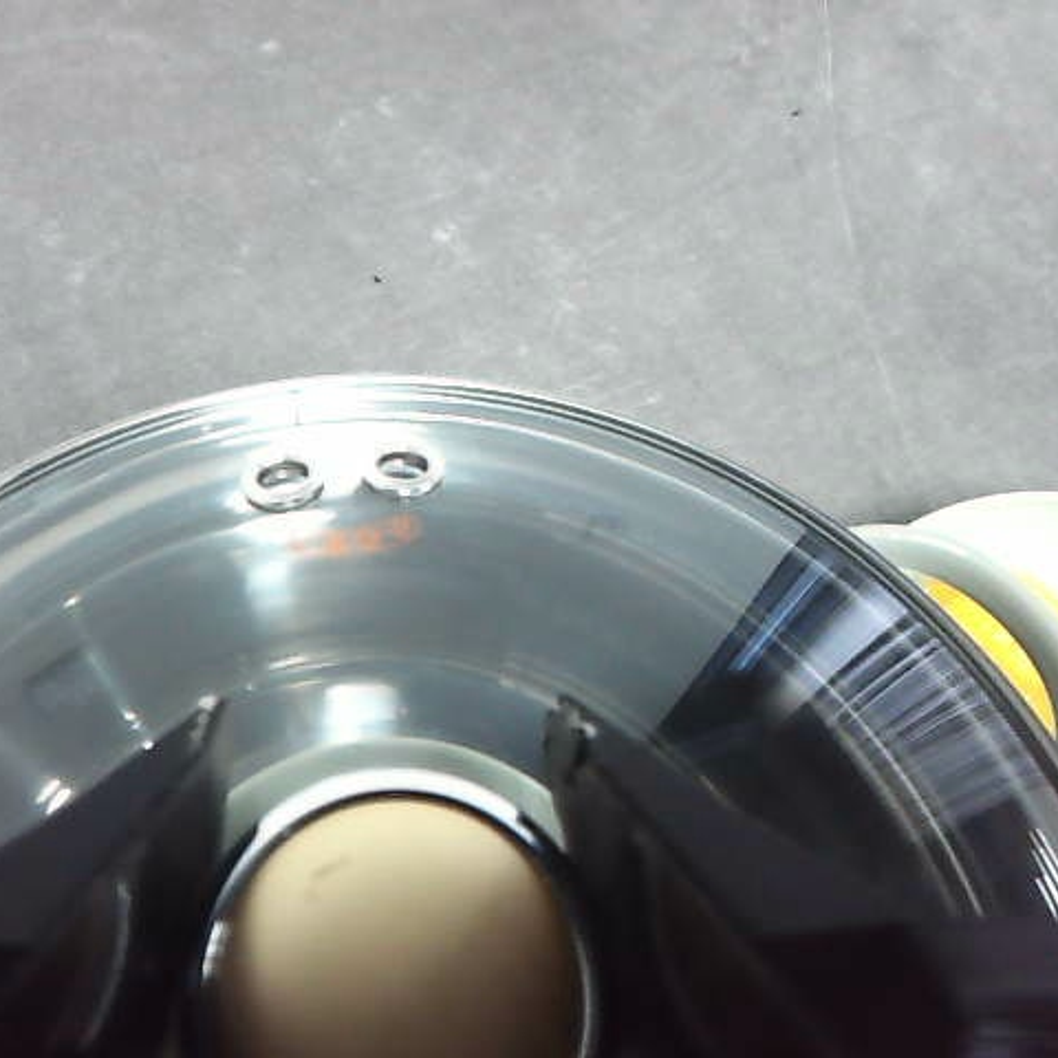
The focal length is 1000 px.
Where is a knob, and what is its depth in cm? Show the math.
Location: (386, 937)
Edge pixels: (223, 927), (574, 927)
Span in the image = 574 - 223 = 351 px
Real span ~ 3.4 cm
Distance from the camera = focal length * real span / span in the image = 1000 * 3.4 / 351 = 9.7 cm
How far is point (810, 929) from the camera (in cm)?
7.4
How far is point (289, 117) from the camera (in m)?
0.469
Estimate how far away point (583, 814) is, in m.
0.112
